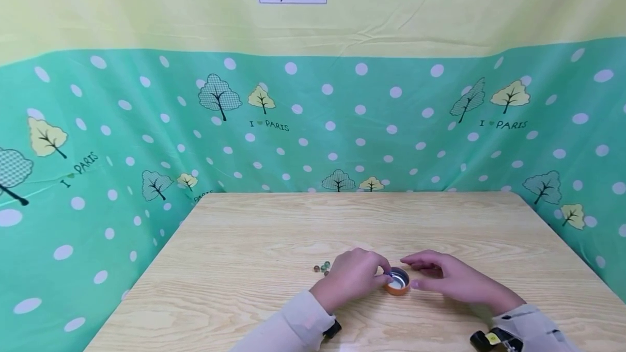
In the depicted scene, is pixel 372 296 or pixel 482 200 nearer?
pixel 372 296

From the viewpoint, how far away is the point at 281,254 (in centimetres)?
59.3

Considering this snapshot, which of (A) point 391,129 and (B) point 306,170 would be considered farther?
(B) point 306,170

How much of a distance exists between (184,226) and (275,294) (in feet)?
1.19

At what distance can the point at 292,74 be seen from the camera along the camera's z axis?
557mm

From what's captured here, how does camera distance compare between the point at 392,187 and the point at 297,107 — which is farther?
the point at 392,187

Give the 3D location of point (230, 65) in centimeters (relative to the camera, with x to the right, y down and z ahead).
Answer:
(-19.4, -29.0, 57.7)

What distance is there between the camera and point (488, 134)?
1.973 ft

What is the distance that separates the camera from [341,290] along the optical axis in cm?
38.8

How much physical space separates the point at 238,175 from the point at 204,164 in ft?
0.36

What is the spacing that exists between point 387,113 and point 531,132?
36.9 centimetres

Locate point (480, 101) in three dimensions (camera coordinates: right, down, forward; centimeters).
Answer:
(41.3, -20.5, 57.6)

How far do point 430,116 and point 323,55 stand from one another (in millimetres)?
291

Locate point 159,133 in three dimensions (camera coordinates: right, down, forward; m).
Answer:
(-0.418, -0.127, 0.676)

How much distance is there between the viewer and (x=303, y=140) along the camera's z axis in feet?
2.14

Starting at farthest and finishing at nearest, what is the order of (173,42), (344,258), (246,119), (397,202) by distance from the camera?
(397,202), (246,119), (173,42), (344,258)

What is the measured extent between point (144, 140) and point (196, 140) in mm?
122

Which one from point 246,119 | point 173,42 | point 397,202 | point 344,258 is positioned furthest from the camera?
point 397,202

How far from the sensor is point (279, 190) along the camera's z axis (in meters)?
0.80

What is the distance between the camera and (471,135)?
633 mm

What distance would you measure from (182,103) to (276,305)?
58.4 cm

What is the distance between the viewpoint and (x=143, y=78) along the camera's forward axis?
1.964 feet

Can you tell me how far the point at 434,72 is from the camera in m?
0.50
